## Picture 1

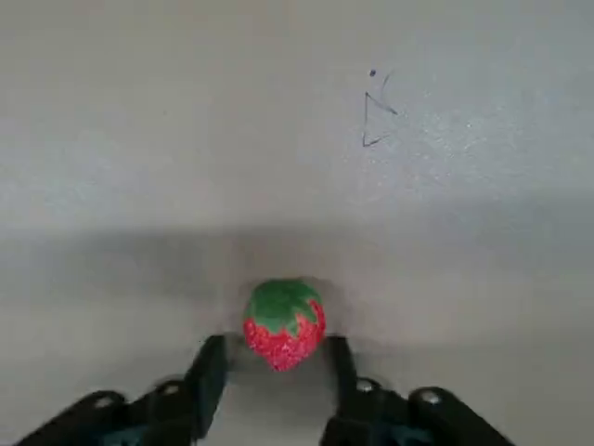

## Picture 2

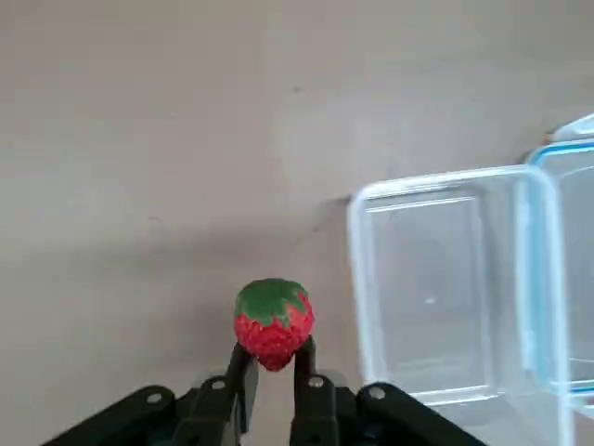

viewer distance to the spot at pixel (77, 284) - 30 centimeters
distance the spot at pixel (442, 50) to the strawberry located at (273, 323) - 25 centimeters
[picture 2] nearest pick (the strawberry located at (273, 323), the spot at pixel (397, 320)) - The strawberry located at (273, 323)
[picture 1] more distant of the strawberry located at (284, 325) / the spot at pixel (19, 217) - The spot at pixel (19, 217)
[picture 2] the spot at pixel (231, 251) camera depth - 29 centimeters
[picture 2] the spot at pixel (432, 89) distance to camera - 28 centimeters
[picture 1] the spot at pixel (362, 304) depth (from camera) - 15 centimeters
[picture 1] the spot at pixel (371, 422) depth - 8 centimeters
